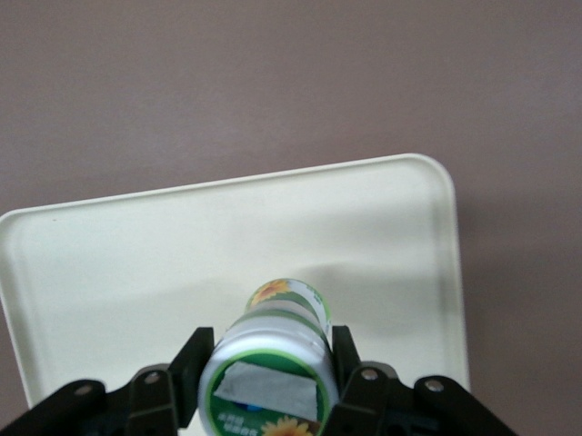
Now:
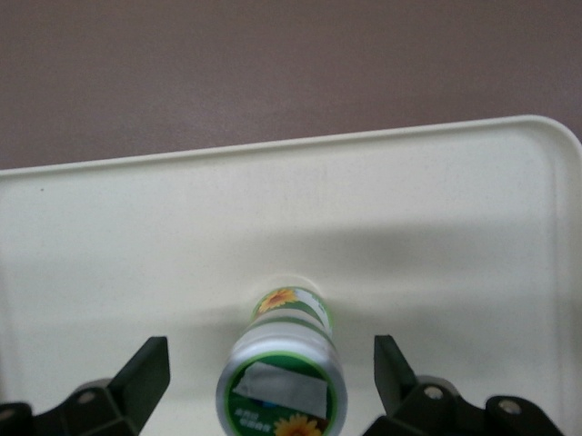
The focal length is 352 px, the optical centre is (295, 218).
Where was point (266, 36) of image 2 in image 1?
[212, 99]
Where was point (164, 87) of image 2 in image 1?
[138, 140]
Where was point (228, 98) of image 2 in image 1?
[187, 147]
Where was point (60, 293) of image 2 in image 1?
[73, 295]
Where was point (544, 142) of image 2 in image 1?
[422, 170]
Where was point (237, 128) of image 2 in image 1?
[195, 169]
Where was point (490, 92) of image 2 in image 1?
[381, 134]
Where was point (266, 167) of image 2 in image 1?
[218, 197]
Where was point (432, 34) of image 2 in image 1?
[335, 92]
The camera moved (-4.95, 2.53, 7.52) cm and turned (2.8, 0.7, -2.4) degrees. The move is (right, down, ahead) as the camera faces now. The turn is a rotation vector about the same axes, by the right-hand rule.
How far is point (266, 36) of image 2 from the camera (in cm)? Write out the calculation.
In image 1: (212, 99)
Lens distortion: small
Without the rotation = (212, 99) rotated by (-2.8, -0.7, 2.4) degrees = (213, 114)
Disparity in y = 114 - 36 = 78 px
Pixels from centre = 114 - 218 = -104 px
Depth = (focal length * move down - pixels from centre * move ahead) / disparity = (352 * 2.53 - (-104) * 7.52) / 78 = (890.56 - (-782.08)) / 78 = 1672.64 / 78 = 21.4 cm
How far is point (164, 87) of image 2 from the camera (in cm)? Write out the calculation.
In image 1: (138, 140)
Lens distortion: small
Without the rotation = (138, 140) rotated by (-2.8, -0.7, 2.4) degrees = (137, 151)
Disparity in y = 151 - 87 = 64 px
Pixels from centre = 151 - 218 = -67 px
Depth = (focal length * move down - pixels from centre * move ahead) / disparity = (352 * 2.53 - (-67) * 7.52) / 64 = (890.56 - (-503.84)) / 64 = 1394.4 / 64 = 21.8 cm
